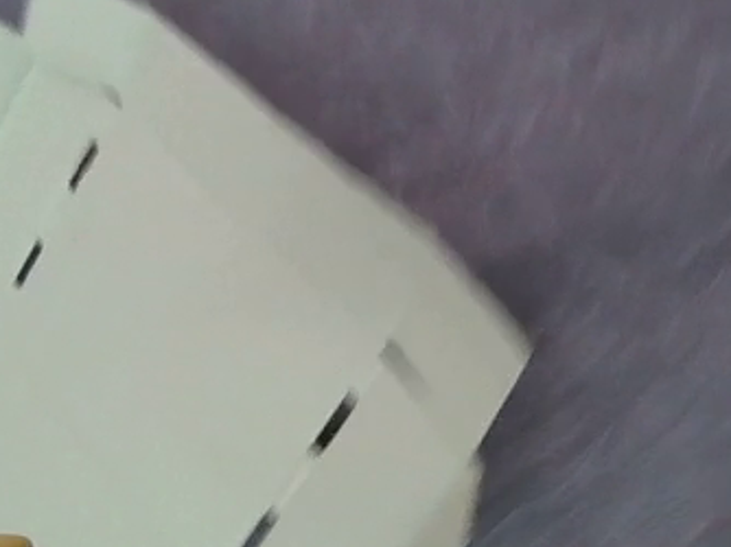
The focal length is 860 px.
What's the distance between pixel <609, 278> and pixel <239, 510>? [cm] Round it. Reply in plain English.
Answer:
The segment joining pixel <609, 278> and pixel <239, 510> has a length of 13 cm.
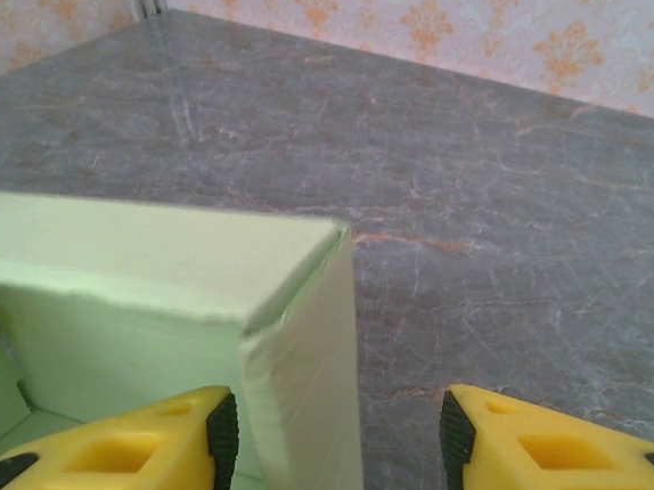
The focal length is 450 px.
What's the distance between pixel <237, 11> and pixel <599, 65>? [cm] Round it. Reply in plain English.
Answer:
The segment joining pixel <237, 11> and pixel <599, 65> has a length of 44 cm.
